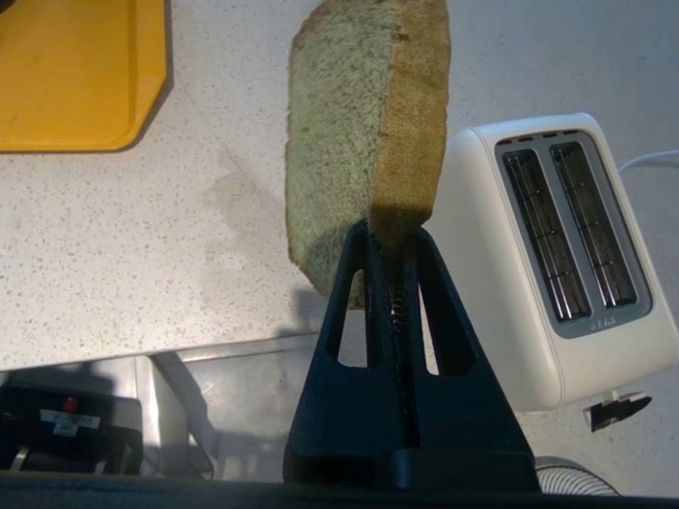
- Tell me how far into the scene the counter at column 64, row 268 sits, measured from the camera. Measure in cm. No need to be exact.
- I'd estimate 40 centimeters.
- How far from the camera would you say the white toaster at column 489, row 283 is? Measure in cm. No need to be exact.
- Approximately 34 centimeters.
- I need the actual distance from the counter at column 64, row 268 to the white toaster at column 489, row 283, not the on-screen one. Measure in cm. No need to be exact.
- roughly 36 centimeters
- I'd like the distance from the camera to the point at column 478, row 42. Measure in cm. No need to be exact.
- Looks like 56 centimeters.
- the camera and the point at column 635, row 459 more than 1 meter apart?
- No.
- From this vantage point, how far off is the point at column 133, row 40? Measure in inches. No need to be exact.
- 18 inches from the camera.
